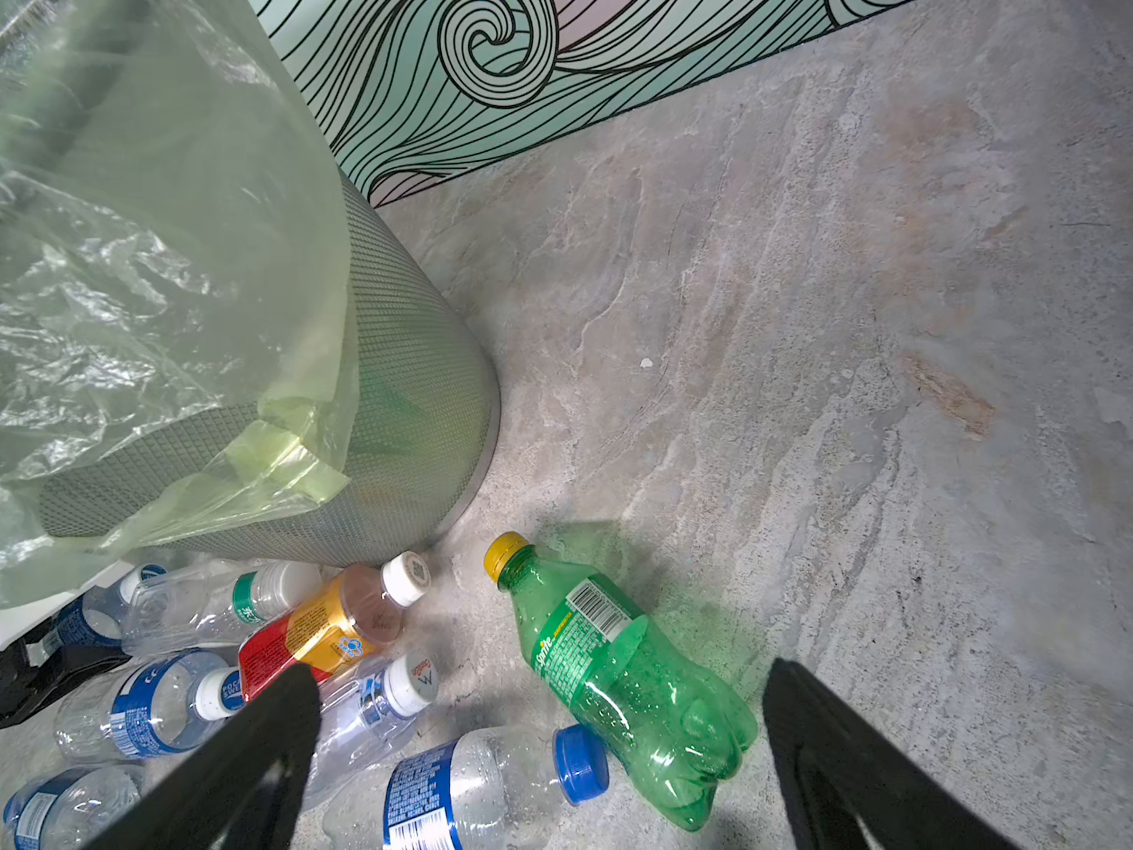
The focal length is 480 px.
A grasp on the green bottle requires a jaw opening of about 2.3 inches.
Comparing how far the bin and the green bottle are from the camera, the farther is the bin.
